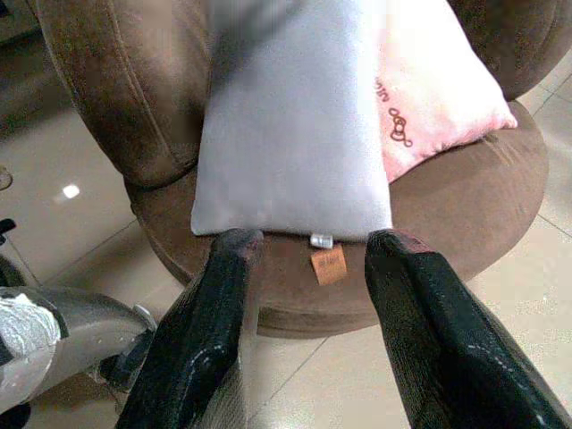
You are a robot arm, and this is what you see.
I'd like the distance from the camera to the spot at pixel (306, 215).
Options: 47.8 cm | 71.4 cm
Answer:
47.8 cm
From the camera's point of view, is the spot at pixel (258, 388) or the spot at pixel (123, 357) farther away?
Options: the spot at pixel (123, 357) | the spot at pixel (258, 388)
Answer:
the spot at pixel (258, 388)
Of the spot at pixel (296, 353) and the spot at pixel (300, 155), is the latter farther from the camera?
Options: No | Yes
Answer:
No
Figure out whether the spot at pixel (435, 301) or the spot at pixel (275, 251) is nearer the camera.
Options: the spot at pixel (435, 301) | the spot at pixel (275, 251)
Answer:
the spot at pixel (435, 301)
